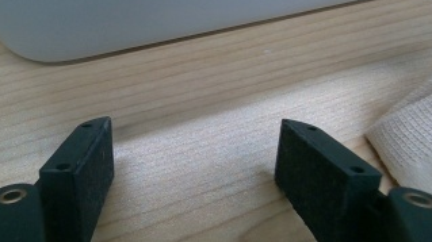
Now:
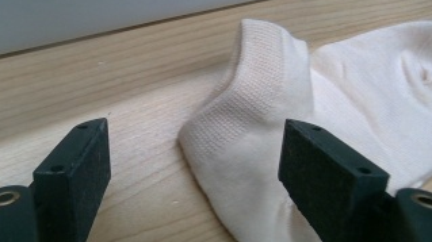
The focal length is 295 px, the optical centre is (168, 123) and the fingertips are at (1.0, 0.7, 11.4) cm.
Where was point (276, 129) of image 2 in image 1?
out of view
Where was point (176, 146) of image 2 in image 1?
[363, 145]
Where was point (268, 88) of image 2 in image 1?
out of view
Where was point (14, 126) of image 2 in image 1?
[190, 110]
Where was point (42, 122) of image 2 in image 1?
[218, 108]
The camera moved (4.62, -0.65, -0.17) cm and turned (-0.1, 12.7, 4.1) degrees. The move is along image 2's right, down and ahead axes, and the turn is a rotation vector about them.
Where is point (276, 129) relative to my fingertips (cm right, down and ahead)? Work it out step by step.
In image 1: out of view, so can't triangulate
Estimated depth ≈ 12.6 cm
Right of the camera = (x - centre x) · depth / focal length = (276 - 168) · 12.6 / 295 = 4.6 cm
Down from the camera = (y - centre y) · depth / focal length = (129 - 123) · 12.6 / 295 = 0.3 cm
From the fingertips = (right, down, depth) - fingertips = (4.6, 0.3, 12.6) - (1.0, 0.7, 11.4) = (3.6, -0.4, 1.2) cm
Would the fingertips close on that exact spot? maybe
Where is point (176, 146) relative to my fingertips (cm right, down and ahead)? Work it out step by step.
In image 1: (363, 145)
Lens distortion: small
Without the rotation = (363, 145) rotated by (0.1, -12.7, -4.1) degrees = (281, 132)
Shift in x = 281 - 176 = 105 px
Pixels from centre = 281 - 168 = 113 px
Depth = (focal length · move right - pixels from centre · move ahead) / shift = (295 · 4.62 - 113 · (-0.17)) / 105 = (1362.9 - (-19.21)) / 105 = 1382.11 / 105 = 13.2 cm
Right of the camera = (x - centre x) · depth / focal length = (176 - 168) · 13.2 / 295 = 0.4 cm
Down from the camera = (y - centre y) · depth / focal length = (146 - 123) · 13.2 / 295 = 1.0 cm
From the fingertips = (right, down, depth) - fingertips = (0.4, 1.0, 13.2) - (1.0, 0.7, 11.4) = (-0.6, 0.3, 1.8) cm
Would the fingertips close on that exact spot? no
